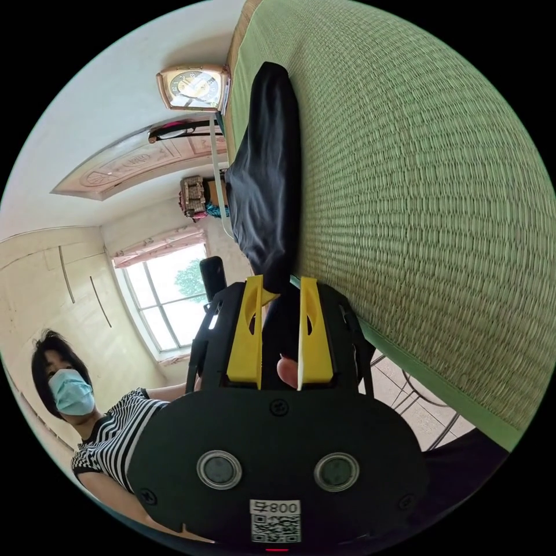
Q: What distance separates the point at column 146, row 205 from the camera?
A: Around 2117 mm
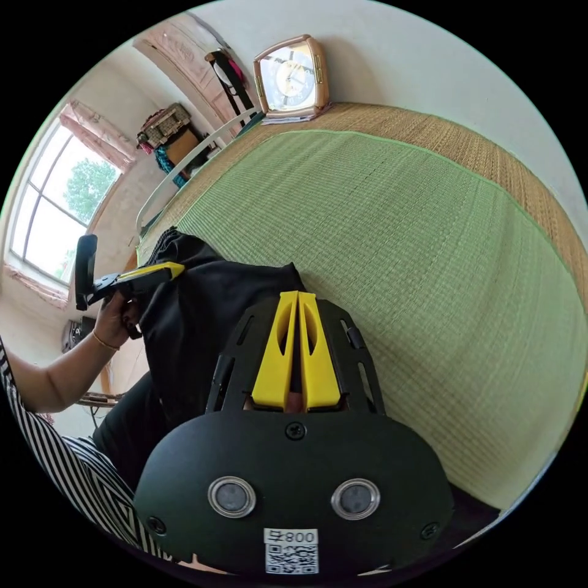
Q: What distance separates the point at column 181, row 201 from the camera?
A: Around 507 mm
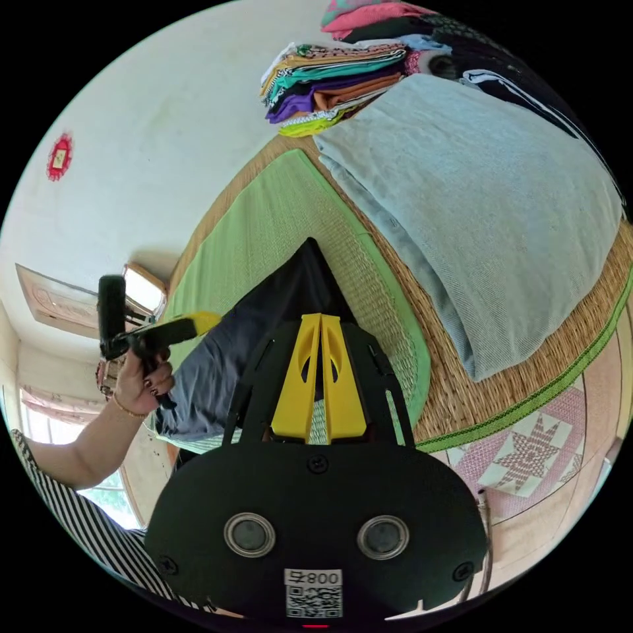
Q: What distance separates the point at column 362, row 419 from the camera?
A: Around 63 mm
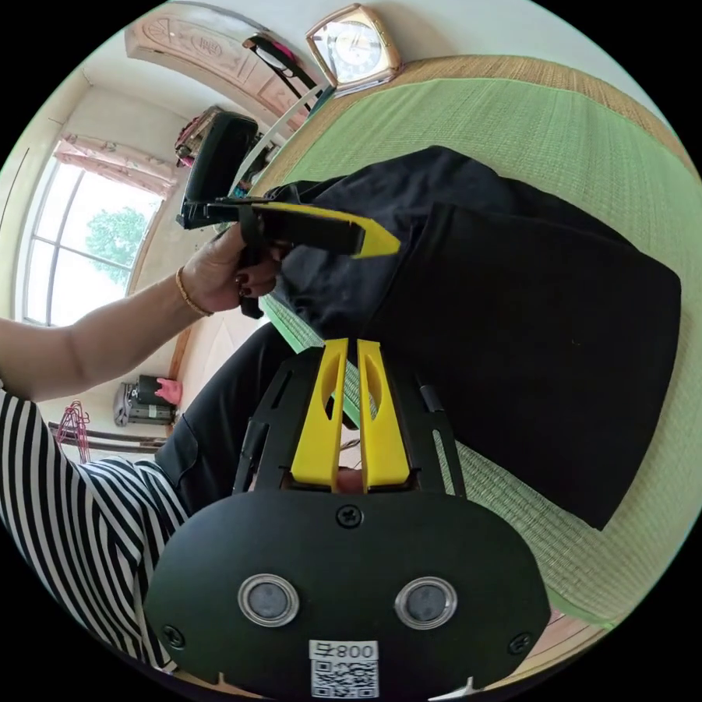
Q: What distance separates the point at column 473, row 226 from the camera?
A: Around 170 mm
